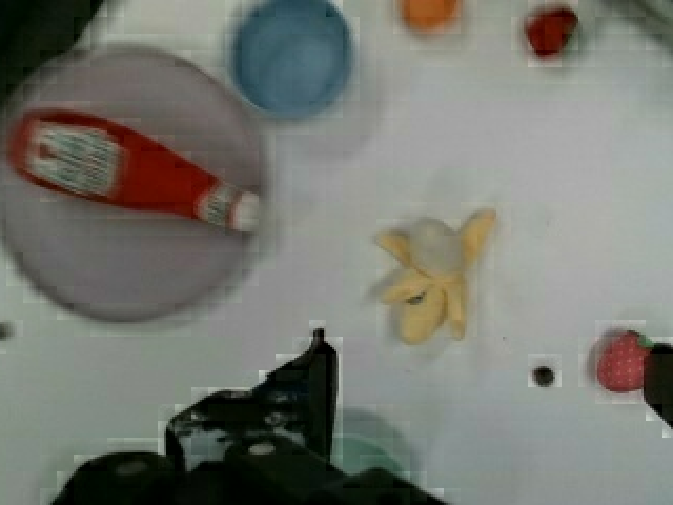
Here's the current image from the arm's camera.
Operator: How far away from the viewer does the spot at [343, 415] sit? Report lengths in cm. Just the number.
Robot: 56.8
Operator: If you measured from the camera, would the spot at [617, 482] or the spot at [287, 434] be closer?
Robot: spot at [287, 434]
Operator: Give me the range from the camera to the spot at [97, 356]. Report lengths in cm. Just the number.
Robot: 56.2
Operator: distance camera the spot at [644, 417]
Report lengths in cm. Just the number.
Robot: 58.3
